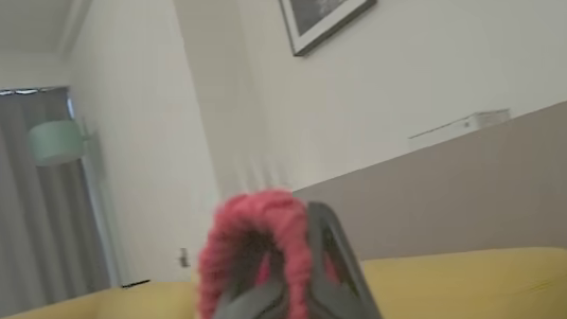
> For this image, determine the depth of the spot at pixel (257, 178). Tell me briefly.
Roughly 6.5 feet from the viewpoint.
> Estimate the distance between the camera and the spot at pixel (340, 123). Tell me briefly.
The depth is 5.6 feet.
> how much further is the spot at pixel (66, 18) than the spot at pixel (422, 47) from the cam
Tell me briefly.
That's about 6.1 feet.
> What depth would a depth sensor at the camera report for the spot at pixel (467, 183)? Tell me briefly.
About 3.3 feet from the camera.
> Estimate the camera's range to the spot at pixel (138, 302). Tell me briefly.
The depth is 6.6 feet.
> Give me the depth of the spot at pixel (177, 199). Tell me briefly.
It's roughly 7.4 feet from the lens.
